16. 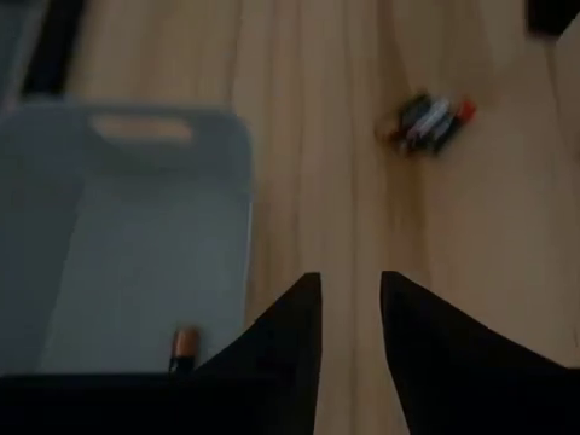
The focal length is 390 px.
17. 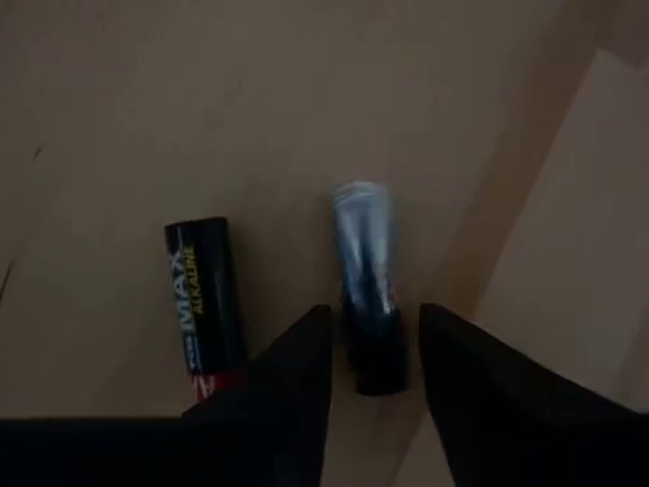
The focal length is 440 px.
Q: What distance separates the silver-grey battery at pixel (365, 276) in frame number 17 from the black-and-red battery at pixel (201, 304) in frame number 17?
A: About 3.8 centimeters apart.
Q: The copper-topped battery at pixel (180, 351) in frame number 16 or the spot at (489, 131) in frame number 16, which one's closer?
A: The copper-topped battery at pixel (180, 351) in frame number 16, it seems.
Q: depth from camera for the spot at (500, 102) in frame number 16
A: The depth is 29.5 centimeters.
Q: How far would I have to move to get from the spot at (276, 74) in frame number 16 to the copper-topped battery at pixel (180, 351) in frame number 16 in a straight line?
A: My estimate is 21.6 centimeters.
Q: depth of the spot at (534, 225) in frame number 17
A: Estimated at 11.8 centimeters.
